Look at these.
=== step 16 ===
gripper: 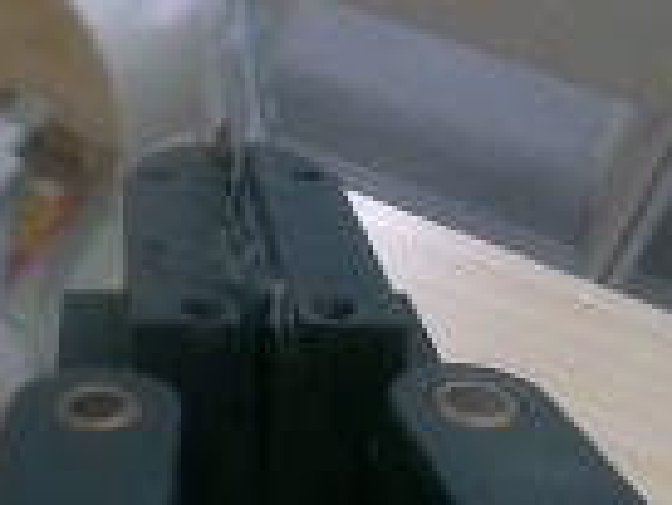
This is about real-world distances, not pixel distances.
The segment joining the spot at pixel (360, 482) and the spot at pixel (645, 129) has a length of sixty-seven inches.
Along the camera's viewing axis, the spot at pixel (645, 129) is sixty-eight inches out.
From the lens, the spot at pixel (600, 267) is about sixty-nine inches away.
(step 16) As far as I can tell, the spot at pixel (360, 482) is three inches from the camera.
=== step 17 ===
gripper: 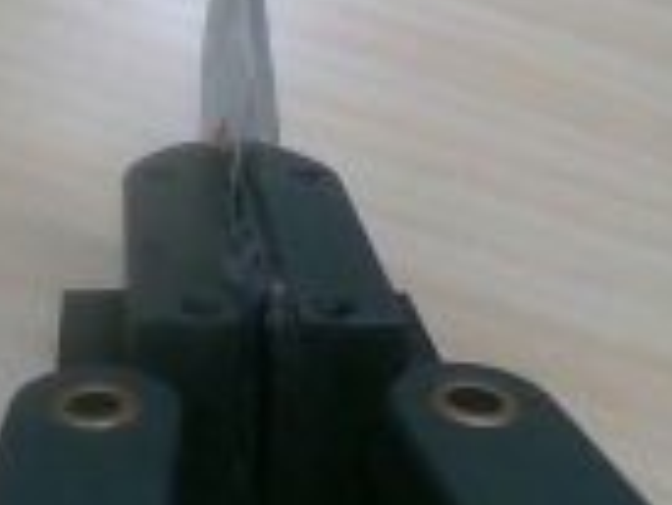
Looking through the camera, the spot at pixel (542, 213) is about nine inches away.
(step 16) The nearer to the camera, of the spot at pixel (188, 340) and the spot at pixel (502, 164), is the spot at pixel (188, 340).
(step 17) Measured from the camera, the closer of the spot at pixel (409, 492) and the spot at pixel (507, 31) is the spot at pixel (409, 492).
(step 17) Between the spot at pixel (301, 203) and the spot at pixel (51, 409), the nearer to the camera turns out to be the spot at pixel (51, 409).
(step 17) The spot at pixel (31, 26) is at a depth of nine inches.
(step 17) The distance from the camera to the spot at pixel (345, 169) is nine inches.
